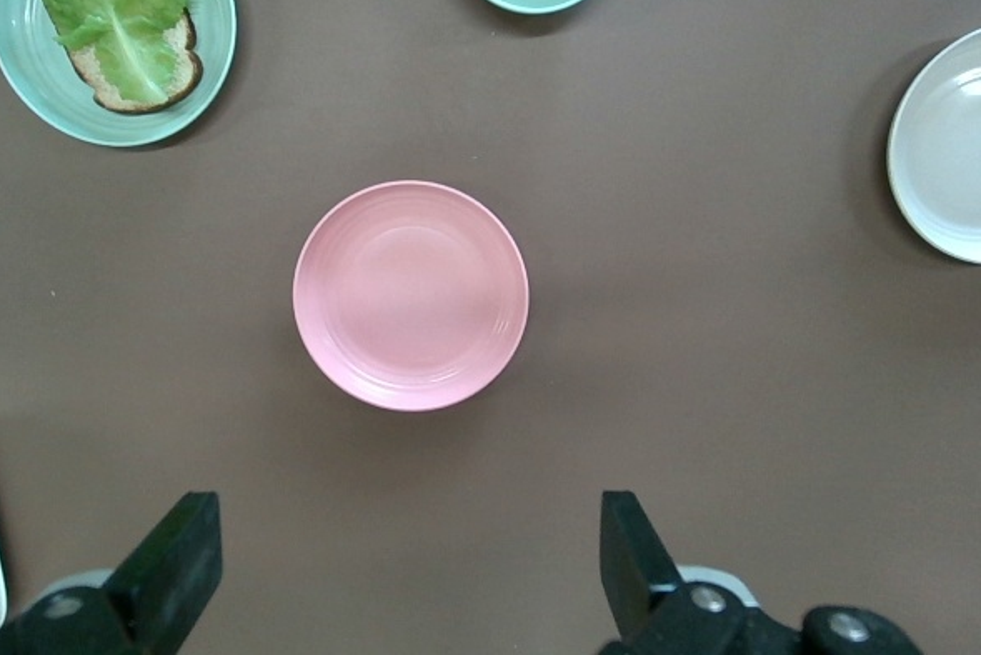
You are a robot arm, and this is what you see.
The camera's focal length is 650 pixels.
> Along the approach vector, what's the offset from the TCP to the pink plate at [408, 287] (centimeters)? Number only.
40.2
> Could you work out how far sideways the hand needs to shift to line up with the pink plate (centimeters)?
left by 2.9
